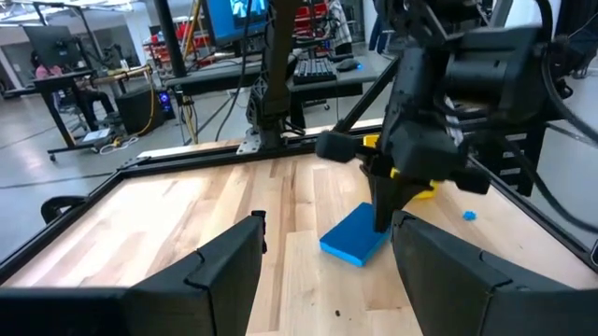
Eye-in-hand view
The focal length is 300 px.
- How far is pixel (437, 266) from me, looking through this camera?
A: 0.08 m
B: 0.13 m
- A
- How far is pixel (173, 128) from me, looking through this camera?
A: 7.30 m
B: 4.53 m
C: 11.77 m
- B
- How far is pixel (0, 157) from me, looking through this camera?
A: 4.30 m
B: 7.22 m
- A
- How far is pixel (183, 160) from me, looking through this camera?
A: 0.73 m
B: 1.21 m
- A
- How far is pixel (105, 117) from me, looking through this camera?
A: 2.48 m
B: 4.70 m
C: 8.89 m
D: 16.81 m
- B
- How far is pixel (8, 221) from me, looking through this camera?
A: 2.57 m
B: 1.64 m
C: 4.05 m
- A
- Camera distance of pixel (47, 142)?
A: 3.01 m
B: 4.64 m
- B
